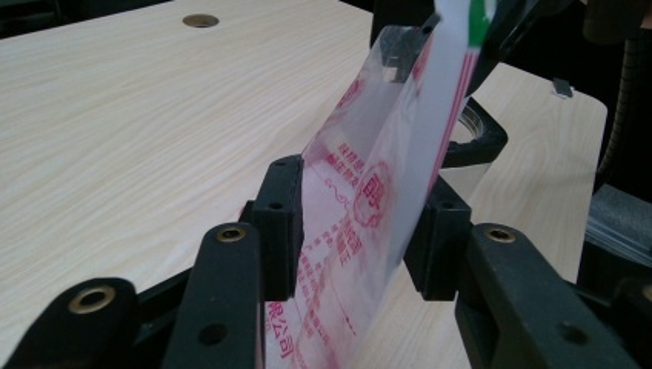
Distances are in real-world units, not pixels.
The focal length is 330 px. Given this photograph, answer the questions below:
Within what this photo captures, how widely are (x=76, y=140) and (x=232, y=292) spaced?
0.299 metres

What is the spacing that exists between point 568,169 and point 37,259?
0.447 metres

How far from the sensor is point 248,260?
0.065 meters

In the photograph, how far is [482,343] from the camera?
0.066 metres

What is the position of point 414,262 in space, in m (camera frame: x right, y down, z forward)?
(0.023, 0.020, 0.088)

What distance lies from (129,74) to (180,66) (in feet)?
0.173

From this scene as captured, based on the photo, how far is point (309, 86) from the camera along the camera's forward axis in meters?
0.382

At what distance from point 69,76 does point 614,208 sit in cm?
161.9

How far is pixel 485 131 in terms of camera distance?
0.215 m

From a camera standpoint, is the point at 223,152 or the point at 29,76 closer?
the point at 223,152

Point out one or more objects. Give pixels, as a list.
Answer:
- bag (369, 185)

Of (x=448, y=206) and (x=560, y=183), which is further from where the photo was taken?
(x=560, y=183)

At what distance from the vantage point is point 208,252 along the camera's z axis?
2.65 inches

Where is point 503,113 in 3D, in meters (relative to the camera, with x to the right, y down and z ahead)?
(0.212, -0.086, 0.396)

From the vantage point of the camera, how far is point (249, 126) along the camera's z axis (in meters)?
0.319

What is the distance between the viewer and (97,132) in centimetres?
28.7

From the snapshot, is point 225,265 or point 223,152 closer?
point 225,265

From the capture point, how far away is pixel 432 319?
211 millimetres
